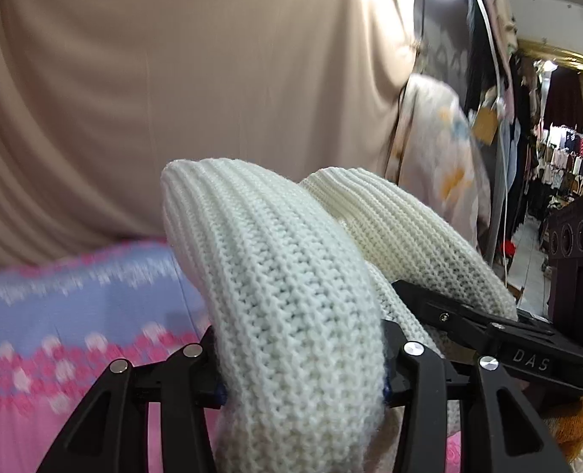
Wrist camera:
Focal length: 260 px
[request] Determine whether the surface at (339, 152) is positioned farther from the camera than the surface at (271, 133). Reply YES or NO.
[reply] YES
[request] Find a white knit garment and give the pixel. Answer unknown if you can't see it.
[reply] (286, 286)
[request] Of the surface at (127, 277) and the surface at (221, 404), which lies nearer to the camera?
[reply] The surface at (221, 404)
